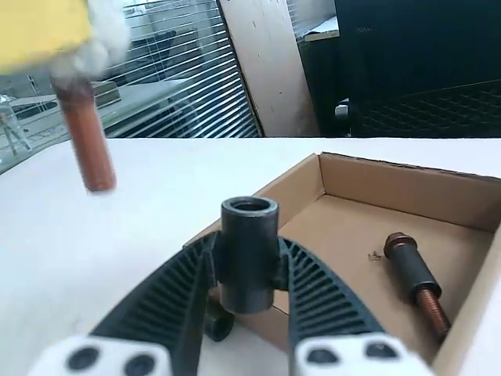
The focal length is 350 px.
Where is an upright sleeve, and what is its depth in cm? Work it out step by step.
Pixel: (249, 223)
Opposite edges: (247, 197), (247, 314)
Size in pixels = 314 - 197 = 117 px
True size ≈ 3.9 cm
Distance from the camera = focal length × true size / size in pixels = 350 × 3.9 / 117 = 11.7 cm
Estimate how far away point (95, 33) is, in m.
0.09
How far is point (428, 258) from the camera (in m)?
0.24
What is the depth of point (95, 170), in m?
0.10
